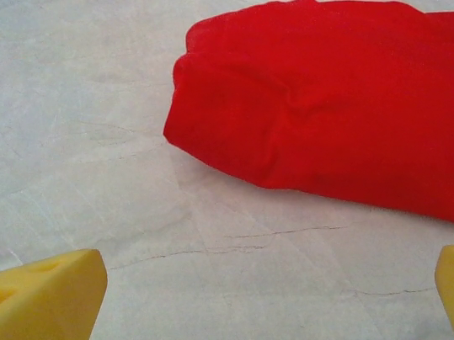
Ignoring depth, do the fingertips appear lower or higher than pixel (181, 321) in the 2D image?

Higher.

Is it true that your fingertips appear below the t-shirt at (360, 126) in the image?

Yes.

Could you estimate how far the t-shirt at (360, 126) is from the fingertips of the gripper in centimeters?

9.3 cm.

